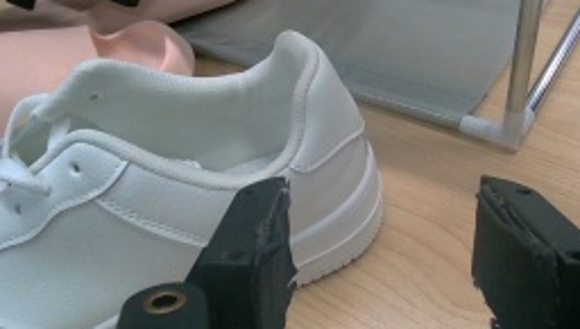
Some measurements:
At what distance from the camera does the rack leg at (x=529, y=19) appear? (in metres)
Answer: 0.213 metres
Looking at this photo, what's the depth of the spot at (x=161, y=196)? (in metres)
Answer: 0.185 metres
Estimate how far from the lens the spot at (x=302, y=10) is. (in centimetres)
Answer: 41.7 centimetres
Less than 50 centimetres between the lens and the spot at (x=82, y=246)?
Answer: yes
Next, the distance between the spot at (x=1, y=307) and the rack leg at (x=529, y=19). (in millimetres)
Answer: 251 millimetres
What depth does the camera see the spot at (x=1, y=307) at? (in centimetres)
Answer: 20.0 centimetres
